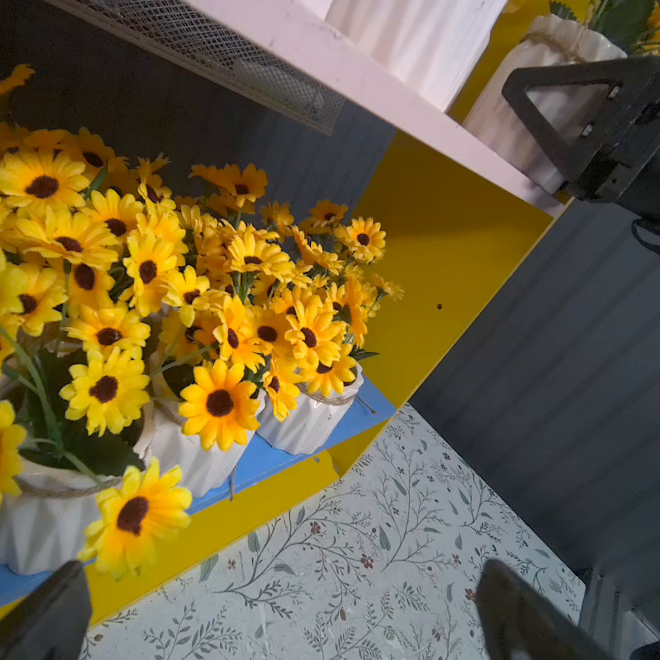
Input: What distance is the end pot seen at 496,114 from the camera at (inches)? No need to be exact. Leave out the unit.
Output: 12
Input: Before grasping the end pot seen at 496,114, what lateral and vertical alignment move is needed (inches)? No need to be exact.
Output: 6 right, 4 up
